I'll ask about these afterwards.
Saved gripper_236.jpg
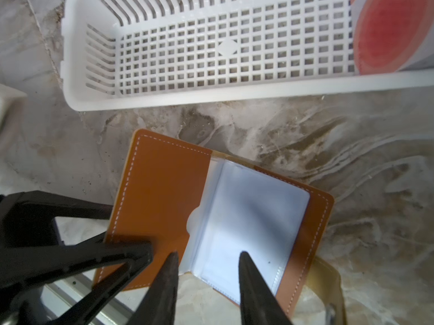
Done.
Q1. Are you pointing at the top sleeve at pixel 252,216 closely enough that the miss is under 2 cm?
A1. Nope

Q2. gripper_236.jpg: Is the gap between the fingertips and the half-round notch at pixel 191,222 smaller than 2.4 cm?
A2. Nope

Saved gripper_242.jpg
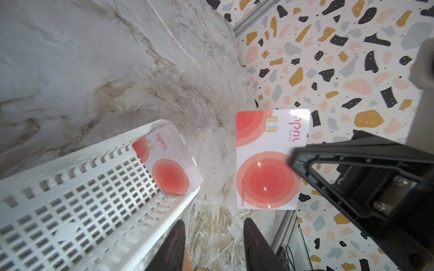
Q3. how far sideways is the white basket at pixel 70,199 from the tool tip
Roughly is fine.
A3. It's 14 cm to the left.

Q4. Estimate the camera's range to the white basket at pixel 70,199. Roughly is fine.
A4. It's about 14 cm away.

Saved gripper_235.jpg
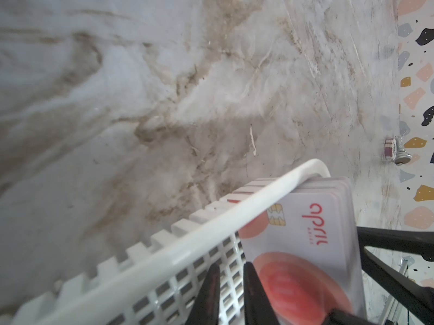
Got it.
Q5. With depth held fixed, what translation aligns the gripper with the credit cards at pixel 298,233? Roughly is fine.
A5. Roughly 3 cm to the right and 2 cm up.

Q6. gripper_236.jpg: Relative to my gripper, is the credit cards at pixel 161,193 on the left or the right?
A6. Left, judging by the image.

